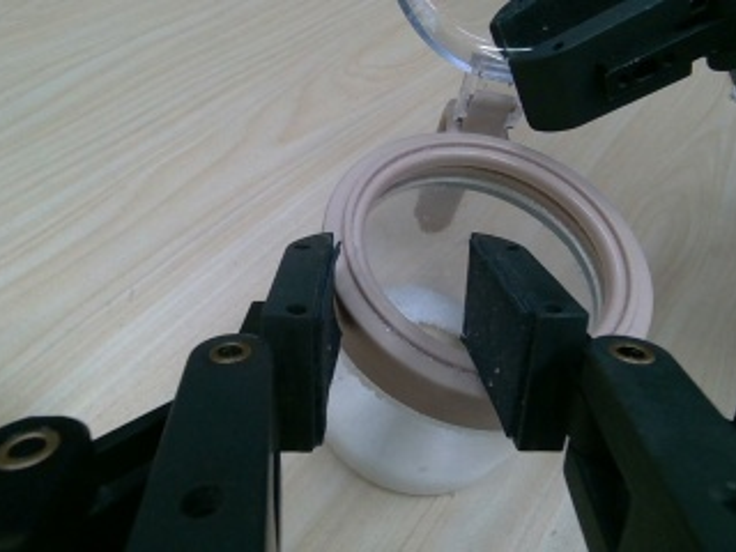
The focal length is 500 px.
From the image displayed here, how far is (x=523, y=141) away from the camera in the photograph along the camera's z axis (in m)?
0.289

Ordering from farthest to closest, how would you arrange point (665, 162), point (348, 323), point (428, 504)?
1. point (665, 162)
2. point (428, 504)
3. point (348, 323)

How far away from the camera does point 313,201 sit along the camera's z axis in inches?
9.56

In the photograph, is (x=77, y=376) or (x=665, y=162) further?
(x=665, y=162)

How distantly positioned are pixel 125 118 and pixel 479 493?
24.4 centimetres

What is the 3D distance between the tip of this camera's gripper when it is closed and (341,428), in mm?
74

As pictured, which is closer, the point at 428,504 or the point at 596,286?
the point at 596,286

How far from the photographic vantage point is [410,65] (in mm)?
318

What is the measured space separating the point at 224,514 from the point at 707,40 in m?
0.141

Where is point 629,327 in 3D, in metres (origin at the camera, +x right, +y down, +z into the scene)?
(0.052, 0.010, 0.099)

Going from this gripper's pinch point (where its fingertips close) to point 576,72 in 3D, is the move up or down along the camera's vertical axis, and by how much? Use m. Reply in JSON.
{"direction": "up", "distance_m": 0.057}

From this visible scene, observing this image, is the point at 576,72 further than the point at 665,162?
No

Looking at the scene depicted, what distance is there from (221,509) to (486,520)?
148mm

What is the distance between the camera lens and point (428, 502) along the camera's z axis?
0.173m

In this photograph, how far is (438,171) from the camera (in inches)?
5.17

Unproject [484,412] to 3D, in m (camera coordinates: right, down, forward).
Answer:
(0.022, 0.026, 0.094)

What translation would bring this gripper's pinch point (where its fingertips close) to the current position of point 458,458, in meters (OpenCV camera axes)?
(0.020, 0.052, 0.050)

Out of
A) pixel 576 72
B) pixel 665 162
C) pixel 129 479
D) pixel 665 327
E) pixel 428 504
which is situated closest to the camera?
pixel 129 479

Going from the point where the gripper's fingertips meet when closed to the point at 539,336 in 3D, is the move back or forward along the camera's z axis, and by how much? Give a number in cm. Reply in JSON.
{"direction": "back", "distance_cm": 3.7}

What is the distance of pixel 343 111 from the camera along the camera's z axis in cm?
28.4

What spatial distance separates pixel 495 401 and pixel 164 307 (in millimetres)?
154

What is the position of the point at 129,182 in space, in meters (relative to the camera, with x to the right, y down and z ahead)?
(-0.112, -0.044, 0.235)

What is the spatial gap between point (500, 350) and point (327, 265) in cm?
3.5

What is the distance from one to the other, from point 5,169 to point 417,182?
0.207 m

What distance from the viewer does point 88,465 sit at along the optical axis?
6.0cm

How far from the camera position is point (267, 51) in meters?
0.307

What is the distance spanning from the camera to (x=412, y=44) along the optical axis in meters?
0.331
